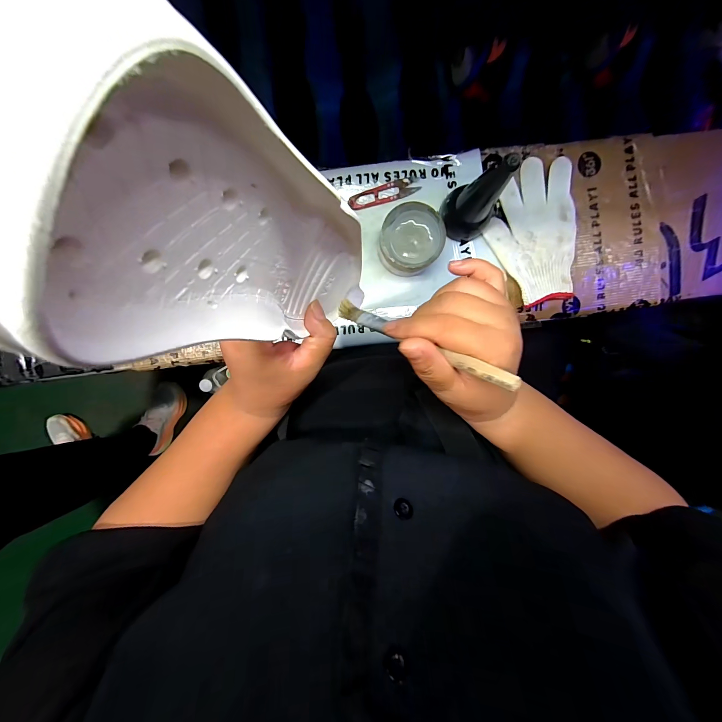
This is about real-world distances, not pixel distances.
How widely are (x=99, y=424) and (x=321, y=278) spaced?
133.4cm

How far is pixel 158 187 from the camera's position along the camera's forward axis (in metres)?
0.07

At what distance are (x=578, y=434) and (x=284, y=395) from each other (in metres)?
0.26

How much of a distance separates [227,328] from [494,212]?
0.46 m

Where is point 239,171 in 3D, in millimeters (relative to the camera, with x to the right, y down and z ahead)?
(-37, -58, 92)

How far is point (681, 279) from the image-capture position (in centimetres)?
47.1

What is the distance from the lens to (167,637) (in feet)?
0.47

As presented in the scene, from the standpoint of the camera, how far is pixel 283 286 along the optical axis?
0.17 m

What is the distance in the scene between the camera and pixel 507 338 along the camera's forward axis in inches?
7.61

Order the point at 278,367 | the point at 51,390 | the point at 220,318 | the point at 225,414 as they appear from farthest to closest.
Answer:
1. the point at 51,390
2. the point at 225,414
3. the point at 278,367
4. the point at 220,318

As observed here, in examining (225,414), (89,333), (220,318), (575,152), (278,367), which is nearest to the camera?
(89,333)

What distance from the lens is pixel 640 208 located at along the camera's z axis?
0.45 metres

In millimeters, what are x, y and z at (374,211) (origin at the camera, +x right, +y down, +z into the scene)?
(18, -212, 430)

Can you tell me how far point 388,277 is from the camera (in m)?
0.44

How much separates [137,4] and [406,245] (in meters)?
0.38

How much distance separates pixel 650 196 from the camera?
44.4 centimetres

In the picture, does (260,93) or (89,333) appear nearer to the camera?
(89,333)

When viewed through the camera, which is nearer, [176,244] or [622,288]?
[176,244]

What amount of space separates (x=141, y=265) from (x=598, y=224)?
0.58 m

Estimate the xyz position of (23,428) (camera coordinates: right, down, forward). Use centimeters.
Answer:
(-129.7, 26.0, 116.5)

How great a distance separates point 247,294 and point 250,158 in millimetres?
51

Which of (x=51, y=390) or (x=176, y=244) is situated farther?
(x=51, y=390)

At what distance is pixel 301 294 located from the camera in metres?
0.21
